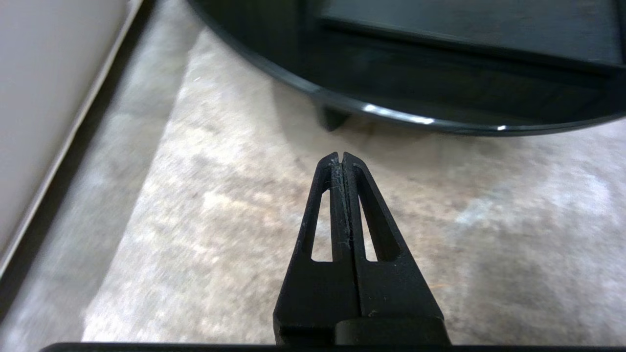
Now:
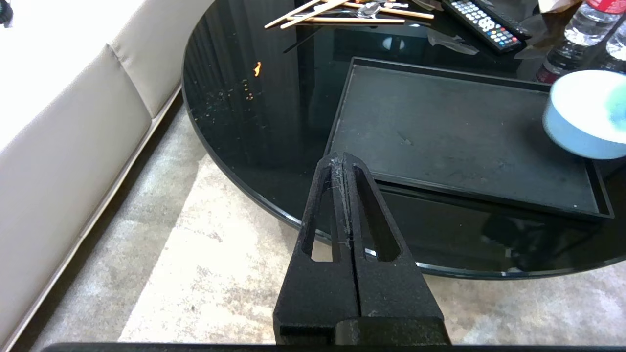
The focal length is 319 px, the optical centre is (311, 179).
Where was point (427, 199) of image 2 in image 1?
[434, 55]
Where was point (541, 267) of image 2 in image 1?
[546, 121]
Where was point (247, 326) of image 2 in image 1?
[249, 210]
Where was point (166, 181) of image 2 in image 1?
[155, 73]
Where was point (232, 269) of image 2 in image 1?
[231, 159]
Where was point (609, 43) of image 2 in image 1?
out of view
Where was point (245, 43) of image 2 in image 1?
out of view
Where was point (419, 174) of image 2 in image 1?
[427, 29]
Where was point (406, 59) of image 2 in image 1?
out of view
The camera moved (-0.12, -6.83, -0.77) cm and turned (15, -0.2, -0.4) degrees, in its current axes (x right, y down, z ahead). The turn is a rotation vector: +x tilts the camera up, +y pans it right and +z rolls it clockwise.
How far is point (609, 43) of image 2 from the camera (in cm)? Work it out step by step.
Same point in image 1: out of view, so can't triangulate
Depth by eye ≈ 56.0 cm
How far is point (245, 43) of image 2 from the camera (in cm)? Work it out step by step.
Same point in image 1: out of view, so can't triangulate
Depth by eye ≈ 60.1 cm
